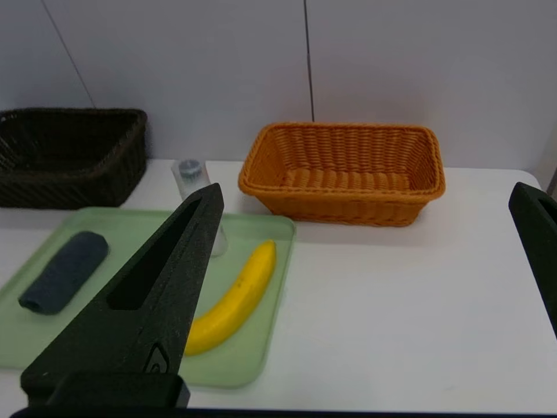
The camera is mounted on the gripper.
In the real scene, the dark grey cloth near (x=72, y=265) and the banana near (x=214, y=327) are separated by 22.8 cm, point to point.
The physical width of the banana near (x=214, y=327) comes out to 3.8 cm.
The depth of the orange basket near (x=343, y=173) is 67.4 cm.
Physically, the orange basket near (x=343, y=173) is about 28.4 cm in length.
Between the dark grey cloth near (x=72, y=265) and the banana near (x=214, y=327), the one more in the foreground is the banana.
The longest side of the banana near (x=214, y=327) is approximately 15.3 cm.
